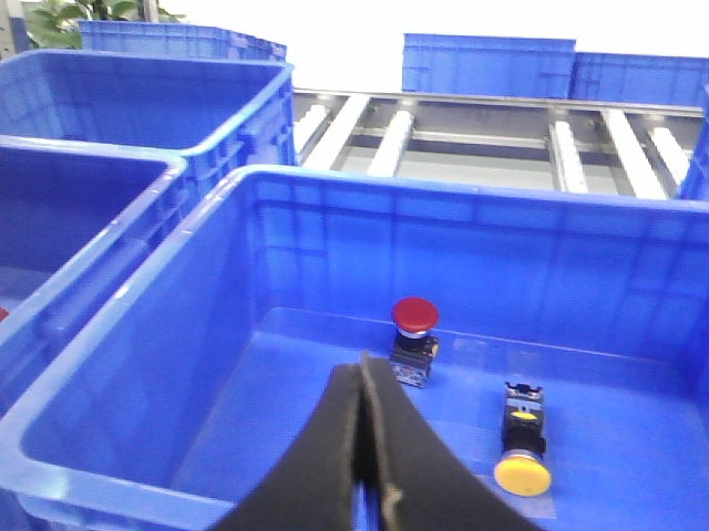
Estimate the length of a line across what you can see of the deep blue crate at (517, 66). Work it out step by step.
Actual span ~ 34.7 cm
Opposite edges: (403, 63), (570, 69)
Span in the image = sqrt((570 - 403)**2 + (69 - 63)**2) = 167 px
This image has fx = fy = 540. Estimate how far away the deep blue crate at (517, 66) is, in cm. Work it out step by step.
Distance = focal length * actual span / span in the image = 540 * 34.7 / 167 = 112.2 cm
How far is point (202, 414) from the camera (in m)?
0.425
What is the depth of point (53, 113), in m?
0.849
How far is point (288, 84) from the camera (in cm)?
69.0
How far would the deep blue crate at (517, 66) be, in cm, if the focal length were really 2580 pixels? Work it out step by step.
Distance = focal length * actual span / span in the image = 2580 * 34.7 / 167 = 536.1 cm
